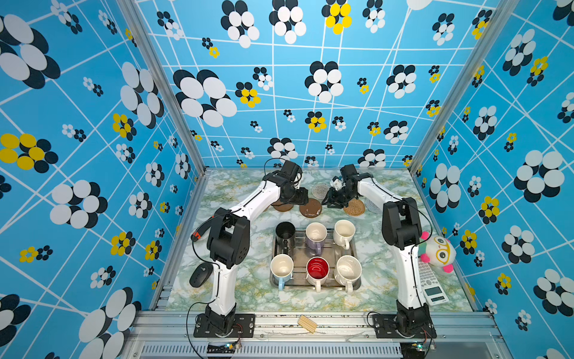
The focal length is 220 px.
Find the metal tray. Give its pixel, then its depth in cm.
(317, 259), 82.4 cm
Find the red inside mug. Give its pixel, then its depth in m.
(317, 267), 0.864 m
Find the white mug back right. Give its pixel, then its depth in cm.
(345, 227), 90.7 cm
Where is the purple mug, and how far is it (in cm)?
(316, 234), 96.2 cm
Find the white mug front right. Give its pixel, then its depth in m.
(348, 269), 0.866 m
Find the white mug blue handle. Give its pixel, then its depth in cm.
(281, 267), 87.5 cm
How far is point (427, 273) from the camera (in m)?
0.849
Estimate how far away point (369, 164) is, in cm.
125.6
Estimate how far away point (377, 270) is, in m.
0.876
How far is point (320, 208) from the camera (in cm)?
105.1
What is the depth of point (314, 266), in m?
0.872
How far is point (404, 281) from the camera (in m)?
0.643
